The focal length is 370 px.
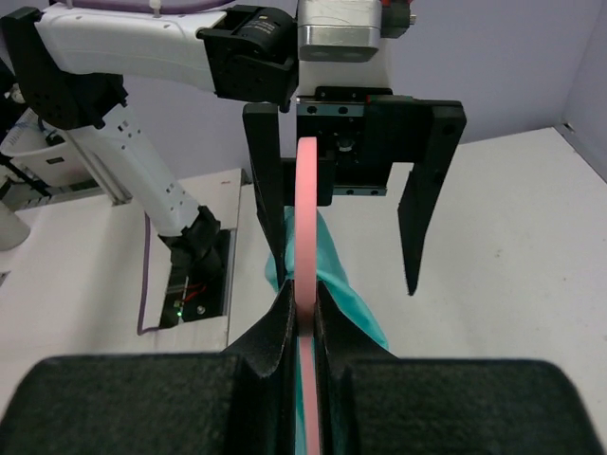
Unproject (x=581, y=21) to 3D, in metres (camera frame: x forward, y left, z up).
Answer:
(0.692, -0.507, 0.398)

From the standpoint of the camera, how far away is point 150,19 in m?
0.327

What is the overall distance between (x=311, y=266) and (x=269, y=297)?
542mm

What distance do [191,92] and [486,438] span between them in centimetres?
81.6

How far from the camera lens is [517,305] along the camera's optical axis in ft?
1.819

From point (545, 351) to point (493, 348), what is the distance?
0.217ft

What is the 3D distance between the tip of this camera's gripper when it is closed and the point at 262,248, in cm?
58.2

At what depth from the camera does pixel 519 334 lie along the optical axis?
52.6 centimetres

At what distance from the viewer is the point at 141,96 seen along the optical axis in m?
0.742

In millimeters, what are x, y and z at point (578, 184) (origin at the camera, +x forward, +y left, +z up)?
(687, -498, 92)

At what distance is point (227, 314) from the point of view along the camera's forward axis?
63.5cm

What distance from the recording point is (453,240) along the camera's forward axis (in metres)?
0.654

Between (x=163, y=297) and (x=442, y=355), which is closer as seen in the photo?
(x=442, y=355)

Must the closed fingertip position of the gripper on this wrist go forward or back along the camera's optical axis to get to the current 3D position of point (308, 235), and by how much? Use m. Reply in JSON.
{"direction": "back", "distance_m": 0.032}

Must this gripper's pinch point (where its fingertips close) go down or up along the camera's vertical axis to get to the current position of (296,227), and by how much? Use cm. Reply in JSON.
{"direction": "up", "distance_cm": 2.0}

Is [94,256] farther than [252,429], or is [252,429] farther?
[94,256]

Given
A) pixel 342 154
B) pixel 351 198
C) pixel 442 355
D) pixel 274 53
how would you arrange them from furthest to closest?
pixel 351 198 > pixel 442 355 > pixel 274 53 > pixel 342 154

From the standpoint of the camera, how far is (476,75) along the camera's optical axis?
2.476 ft

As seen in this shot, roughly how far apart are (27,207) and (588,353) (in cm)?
122.8

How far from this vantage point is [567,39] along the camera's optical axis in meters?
0.715

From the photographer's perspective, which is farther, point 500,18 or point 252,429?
point 500,18

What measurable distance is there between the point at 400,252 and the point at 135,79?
1.977 ft

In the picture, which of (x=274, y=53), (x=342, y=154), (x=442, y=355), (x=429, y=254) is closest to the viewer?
(x=342, y=154)

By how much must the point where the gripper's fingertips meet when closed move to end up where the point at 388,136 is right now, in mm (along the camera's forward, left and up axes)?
(92, -51, 80)

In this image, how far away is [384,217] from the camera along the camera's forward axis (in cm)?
72.0

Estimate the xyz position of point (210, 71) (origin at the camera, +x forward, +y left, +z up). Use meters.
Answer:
(0.324, 0.088, 0.142)

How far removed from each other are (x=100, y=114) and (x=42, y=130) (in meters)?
0.938
